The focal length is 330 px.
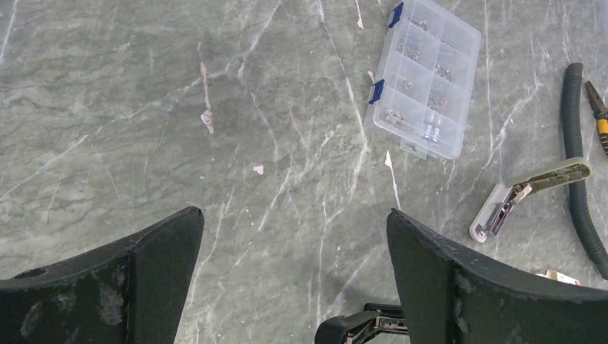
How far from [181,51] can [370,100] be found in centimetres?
23.0

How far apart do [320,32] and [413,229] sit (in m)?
0.381

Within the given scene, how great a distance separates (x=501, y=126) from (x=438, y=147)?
0.182 metres

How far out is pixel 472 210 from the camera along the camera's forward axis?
1.616ft

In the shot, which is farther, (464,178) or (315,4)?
(464,178)

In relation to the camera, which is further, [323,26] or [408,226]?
[323,26]

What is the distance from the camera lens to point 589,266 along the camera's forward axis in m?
0.573

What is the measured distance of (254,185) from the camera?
1.244 ft

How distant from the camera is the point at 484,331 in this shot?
0.224 ft

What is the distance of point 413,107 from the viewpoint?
428mm

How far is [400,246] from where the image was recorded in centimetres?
12.4

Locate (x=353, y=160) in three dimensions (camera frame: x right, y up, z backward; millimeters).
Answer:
(65, 14, -430)

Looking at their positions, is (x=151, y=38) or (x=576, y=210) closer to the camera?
(x=151, y=38)

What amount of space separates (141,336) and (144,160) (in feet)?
0.916

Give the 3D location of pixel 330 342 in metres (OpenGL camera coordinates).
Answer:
(0.022, -0.140, -0.270)

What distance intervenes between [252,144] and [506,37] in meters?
0.496

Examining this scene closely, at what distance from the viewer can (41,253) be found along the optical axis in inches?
11.83

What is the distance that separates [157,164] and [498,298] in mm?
342

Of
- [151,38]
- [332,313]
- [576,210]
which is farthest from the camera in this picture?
[576,210]

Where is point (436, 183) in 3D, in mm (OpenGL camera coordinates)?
(190, -16, -474)

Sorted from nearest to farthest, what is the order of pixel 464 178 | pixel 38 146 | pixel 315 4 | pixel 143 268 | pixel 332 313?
pixel 143 268
pixel 38 146
pixel 332 313
pixel 315 4
pixel 464 178

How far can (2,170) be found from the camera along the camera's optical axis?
0.298m

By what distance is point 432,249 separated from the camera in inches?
3.75
